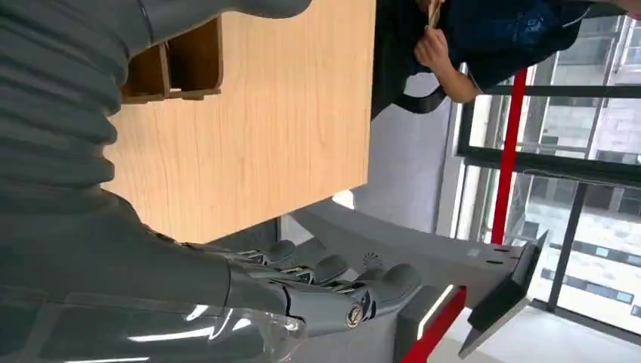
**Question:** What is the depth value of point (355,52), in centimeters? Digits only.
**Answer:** 51.9

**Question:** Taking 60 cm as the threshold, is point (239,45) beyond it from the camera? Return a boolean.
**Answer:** False

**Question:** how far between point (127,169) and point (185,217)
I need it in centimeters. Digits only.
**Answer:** 8.2

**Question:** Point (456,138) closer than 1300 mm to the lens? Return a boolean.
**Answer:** False

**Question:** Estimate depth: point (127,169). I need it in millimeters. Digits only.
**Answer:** 288

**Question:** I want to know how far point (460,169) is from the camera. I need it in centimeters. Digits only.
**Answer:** 305.2

